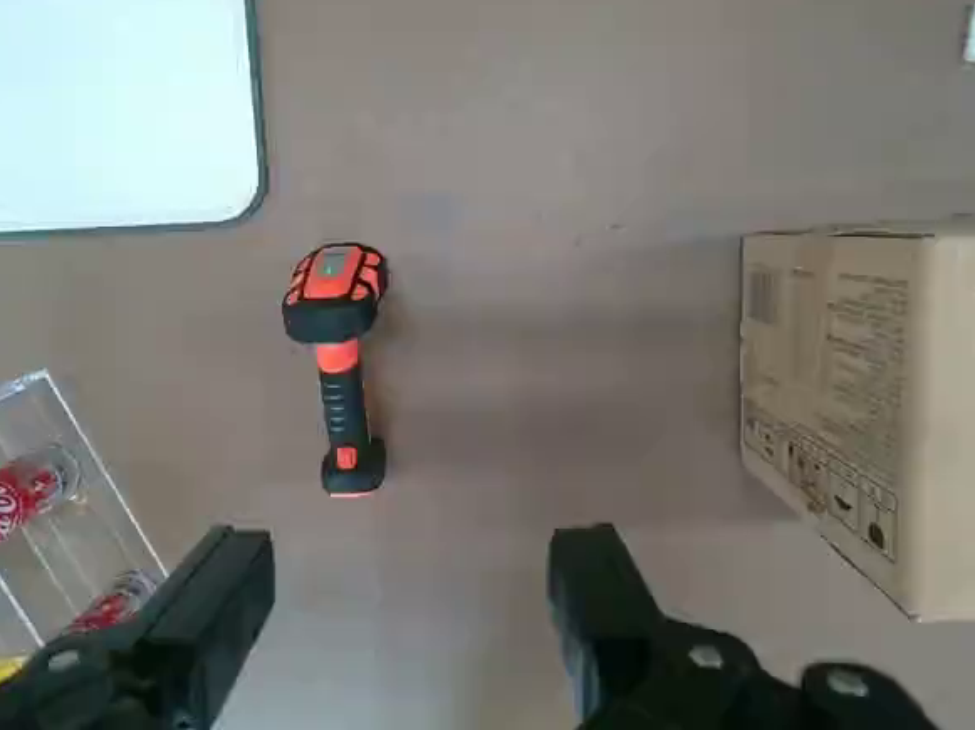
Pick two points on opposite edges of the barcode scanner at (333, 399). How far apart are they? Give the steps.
Actual size ≈ 20.0 cm
Edges: (332, 494), (336, 244)
Size in pixels = √((336 − 332)² + (494 − 244)²) = 250 px
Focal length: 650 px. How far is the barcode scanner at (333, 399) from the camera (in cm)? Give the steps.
Distance from the camera = focal length × actual size / size in pixels = 650 × 20.0 / 250 = 52.0 cm
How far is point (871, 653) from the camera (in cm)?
59.4
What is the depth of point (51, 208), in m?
0.551
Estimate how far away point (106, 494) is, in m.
0.593
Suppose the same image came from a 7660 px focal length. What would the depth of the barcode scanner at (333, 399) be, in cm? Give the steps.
Distance from the camera = focal length × actual size / size in pixels = 7660 × 20.0 / 250 = 612.8 cm
